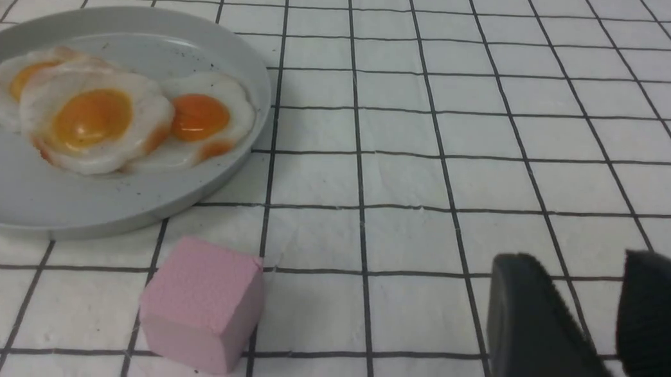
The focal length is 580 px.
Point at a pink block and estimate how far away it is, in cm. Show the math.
Pixel: (203, 295)
Endpoints: (150, 282), (255, 324)
Span in pixels = √((255 - 150)² + (324 - 282)²) = 113 px
True span ≈ 4.4 cm
Distance = focal length · true span / span in pixels = 580 · 4.4 / 113 = 22.6 cm
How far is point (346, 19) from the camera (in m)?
0.422
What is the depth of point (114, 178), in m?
0.297
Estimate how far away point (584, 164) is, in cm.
32.6
